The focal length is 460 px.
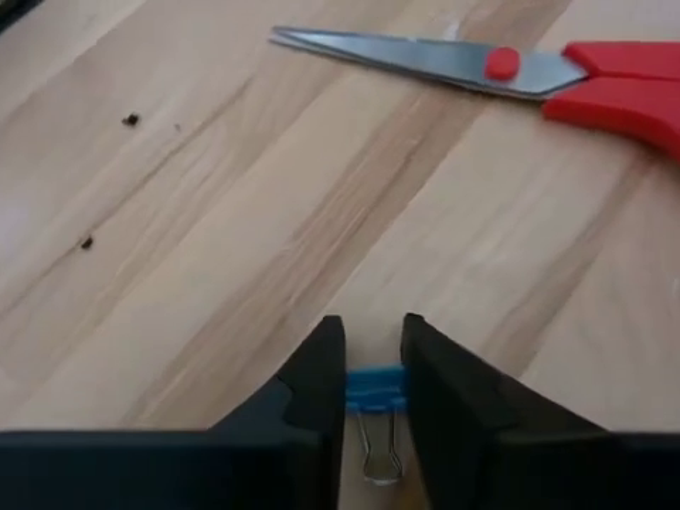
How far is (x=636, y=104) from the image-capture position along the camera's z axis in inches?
4.03

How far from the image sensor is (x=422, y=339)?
0.297 ft

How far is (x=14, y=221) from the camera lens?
0.381ft

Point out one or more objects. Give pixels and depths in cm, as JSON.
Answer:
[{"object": "small blue binder clip", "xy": [374, 393], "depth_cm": 9.4}, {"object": "red-handled steel scissors", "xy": [580, 74], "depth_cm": 10.8}]

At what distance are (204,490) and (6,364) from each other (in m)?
0.096

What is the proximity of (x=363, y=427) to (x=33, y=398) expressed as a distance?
74 mm

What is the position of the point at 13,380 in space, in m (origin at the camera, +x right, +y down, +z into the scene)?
(-0.075, 0.029, 0.102)

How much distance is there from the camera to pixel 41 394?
10.0cm

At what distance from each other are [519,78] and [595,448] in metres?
0.094

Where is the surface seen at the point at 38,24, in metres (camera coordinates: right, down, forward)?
(-0.094, -0.072, 0.139)

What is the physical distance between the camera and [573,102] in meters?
0.106

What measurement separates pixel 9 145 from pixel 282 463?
13.4 cm

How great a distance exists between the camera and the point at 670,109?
0.100m

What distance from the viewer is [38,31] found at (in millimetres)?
138

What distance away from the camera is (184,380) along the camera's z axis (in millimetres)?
98
